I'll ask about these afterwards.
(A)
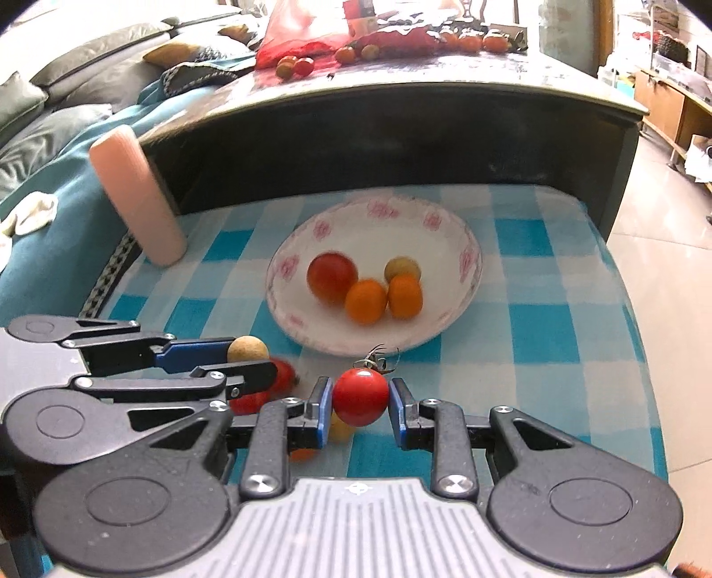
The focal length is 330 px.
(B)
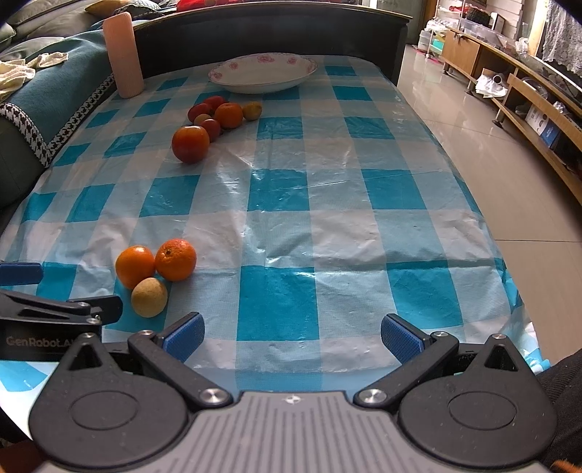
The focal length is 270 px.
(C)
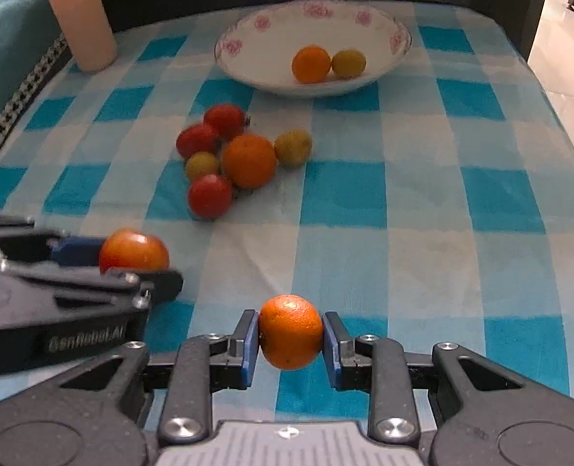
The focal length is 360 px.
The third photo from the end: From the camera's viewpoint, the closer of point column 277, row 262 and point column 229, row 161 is point column 277, row 262.
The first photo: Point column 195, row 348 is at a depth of 0.168 m.
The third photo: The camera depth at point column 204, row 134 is 0.250 m.
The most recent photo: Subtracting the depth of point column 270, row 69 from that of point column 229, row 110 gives -0.052 m.
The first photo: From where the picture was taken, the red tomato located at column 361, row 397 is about 0.127 m away.
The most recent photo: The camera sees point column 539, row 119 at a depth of 0.254 m.
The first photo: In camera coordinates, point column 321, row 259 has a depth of 0.261 m.
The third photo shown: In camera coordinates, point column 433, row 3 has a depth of 0.366 m.
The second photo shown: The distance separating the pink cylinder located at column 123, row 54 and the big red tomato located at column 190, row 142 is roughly 0.339 m.
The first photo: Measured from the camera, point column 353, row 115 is 0.301 m away.
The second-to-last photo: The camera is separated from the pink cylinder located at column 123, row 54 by 0.327 m.
